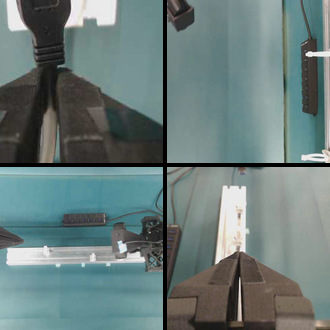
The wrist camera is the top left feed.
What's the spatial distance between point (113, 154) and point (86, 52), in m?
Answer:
0.238 m
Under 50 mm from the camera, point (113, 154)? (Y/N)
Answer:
N
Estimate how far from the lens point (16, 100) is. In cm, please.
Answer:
11.4 cm
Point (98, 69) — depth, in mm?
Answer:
325 mm
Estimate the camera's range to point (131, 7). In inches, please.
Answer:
11.8 in
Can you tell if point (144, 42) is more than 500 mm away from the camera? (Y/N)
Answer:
N
